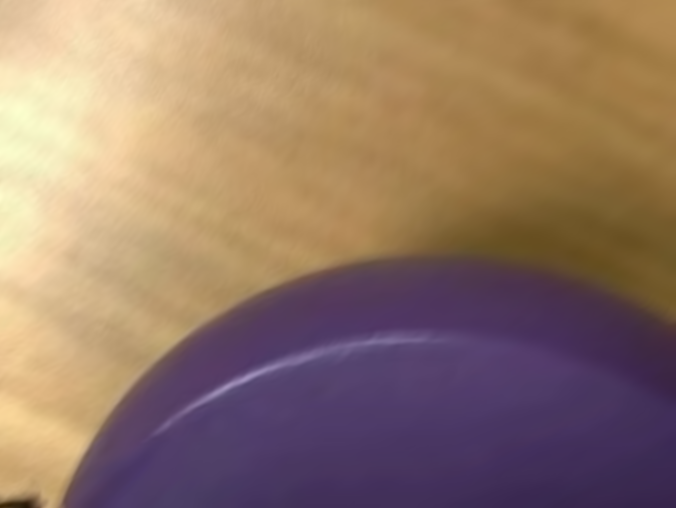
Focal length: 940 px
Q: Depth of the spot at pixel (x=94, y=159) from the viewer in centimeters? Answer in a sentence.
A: From the viewpoint of this photo, the spot at pixel (x=94, y=159) is 12.3 cm away.
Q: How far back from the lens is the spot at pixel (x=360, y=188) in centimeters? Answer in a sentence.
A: The depth of the spot at pixel (x=360, y=188) is 11.9 cm.
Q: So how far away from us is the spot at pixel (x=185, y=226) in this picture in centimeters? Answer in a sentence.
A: The spot at pixel (x=185, y=226) appears at a camera distance of 12.4 cm.
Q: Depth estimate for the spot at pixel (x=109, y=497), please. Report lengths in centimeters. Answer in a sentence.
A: Along the camera's viewing axis, the spot at pixel (x=109, y=497) is 8.3 cm out.
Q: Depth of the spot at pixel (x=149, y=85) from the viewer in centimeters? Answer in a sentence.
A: Along the camera's viewing axis, the spot at pixel (x=149, y=85) is 12.0 cm out.
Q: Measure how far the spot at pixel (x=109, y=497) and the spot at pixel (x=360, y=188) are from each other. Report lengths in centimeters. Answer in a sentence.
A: The distance from the spot at pixel (x=109, y=497) to the spot at pixel (x=360, y=188) is 5.2 cm.
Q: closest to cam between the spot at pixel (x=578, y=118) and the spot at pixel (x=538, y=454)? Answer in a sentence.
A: Between the spot at pixel (x=578, y=118) and the spot at pixel (x=538, y=454), the one that comes first in depth is the spot at pixel (x=538, y=454).
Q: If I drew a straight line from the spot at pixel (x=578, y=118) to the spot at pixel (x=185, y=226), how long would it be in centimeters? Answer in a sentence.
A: The spot at pixel (x=578, y=118) and the spot at pixel (x=185, y=226) sit about 5.2 cm from each other.
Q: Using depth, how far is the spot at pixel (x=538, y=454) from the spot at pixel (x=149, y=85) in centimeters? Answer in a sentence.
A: The segment joining the spot at pixel (x=538, y=454) and the spot at pixel (x=149, y=85) has a length of 7.1 cm.
